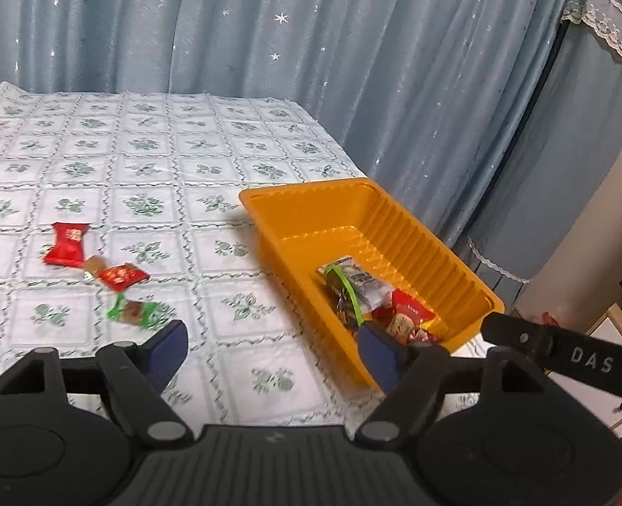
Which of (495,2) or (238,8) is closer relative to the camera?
(238,8)

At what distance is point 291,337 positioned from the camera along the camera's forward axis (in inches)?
14.13

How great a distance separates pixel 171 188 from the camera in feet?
1.571

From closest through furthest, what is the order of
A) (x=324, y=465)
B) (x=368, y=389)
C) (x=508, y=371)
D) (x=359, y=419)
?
(x=324, y=465) < (x=508, y=371) < (x=359, y=419) < (x=368, y=389)

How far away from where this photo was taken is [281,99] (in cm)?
90.2

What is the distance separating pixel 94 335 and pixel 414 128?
4.016 ft

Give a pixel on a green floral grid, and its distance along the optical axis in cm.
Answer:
[147,143], 55.4 cm

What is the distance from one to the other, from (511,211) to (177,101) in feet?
3.826

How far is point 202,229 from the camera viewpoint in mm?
440

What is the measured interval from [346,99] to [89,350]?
998 mm

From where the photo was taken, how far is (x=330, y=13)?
82.0 centimetres

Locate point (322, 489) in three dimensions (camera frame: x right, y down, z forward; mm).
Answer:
(3, 37, 48)

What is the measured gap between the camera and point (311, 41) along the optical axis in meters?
0.822

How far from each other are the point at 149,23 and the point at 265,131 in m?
0.373

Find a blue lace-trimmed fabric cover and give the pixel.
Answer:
[577, 134]

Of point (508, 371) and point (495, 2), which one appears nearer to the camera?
point (508, 371)

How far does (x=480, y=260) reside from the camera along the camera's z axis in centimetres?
135.9

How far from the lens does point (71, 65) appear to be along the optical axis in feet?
2.155

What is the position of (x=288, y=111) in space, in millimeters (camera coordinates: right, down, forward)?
(-49, -336, 824)
